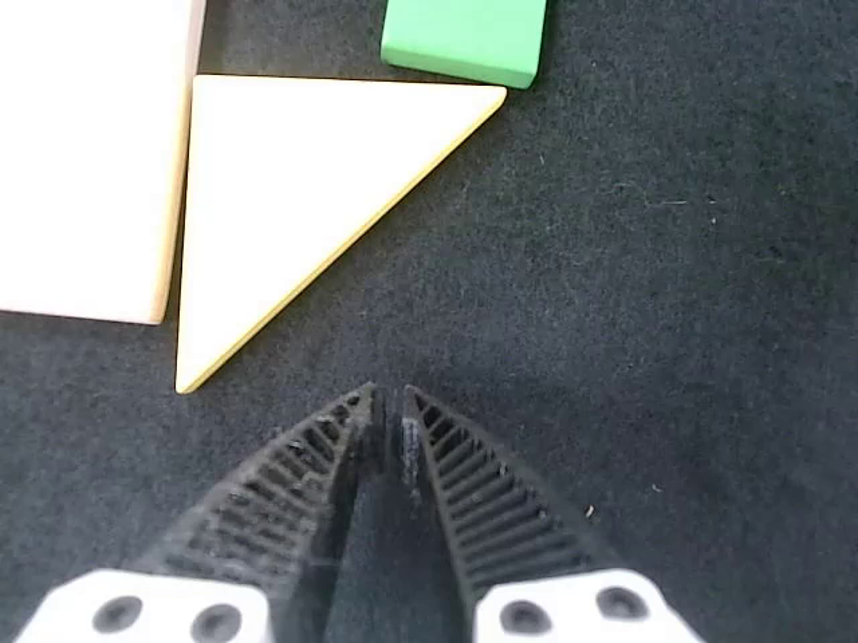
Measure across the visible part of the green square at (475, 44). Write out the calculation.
Real span: about 3.5 cm
Edges: (381, 44), (540, 44)
Apparent span = 540 - 381 = 159 px
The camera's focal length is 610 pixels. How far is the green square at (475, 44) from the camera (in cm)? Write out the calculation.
Depth = focal length * real span / apparent span = 610 * 3.5 / 159 = 13.4 cm
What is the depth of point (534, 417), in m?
0.131
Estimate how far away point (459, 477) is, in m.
0.105
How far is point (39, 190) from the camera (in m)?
0.132
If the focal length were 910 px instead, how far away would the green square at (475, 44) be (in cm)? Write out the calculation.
Depth = focal length * real span / apparent span = 910 * 3.5 / 159 = 20.0 cm
